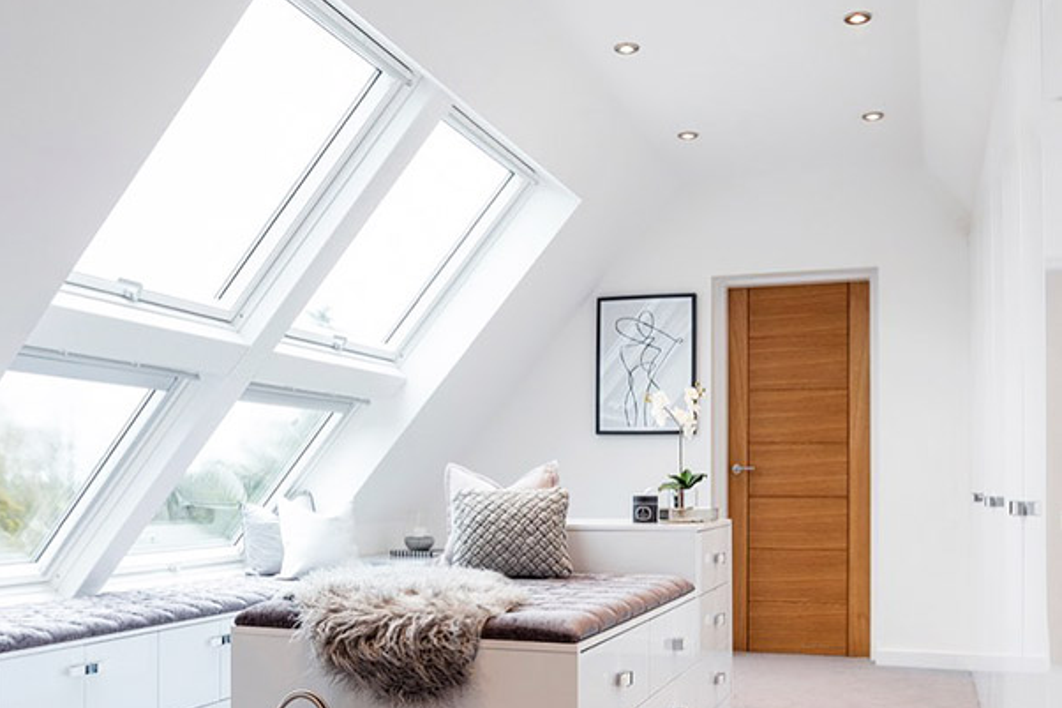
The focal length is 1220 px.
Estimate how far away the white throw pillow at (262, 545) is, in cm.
529.3
